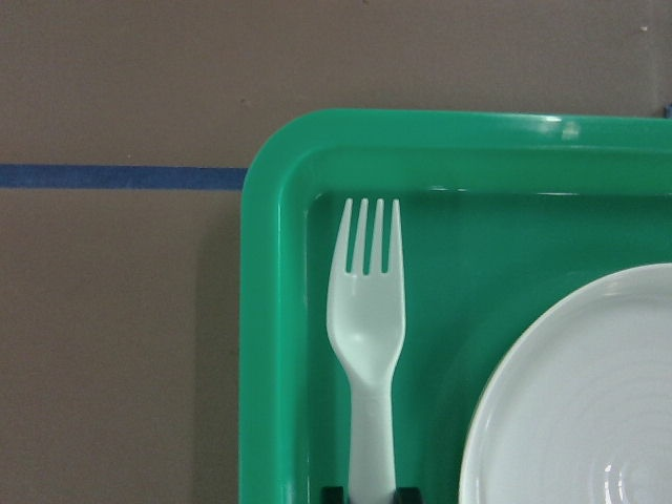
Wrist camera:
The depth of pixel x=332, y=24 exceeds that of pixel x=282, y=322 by 4.3 cm.
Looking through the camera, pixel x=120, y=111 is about 20.3 cm away.
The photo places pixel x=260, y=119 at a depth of 20.7 cm.
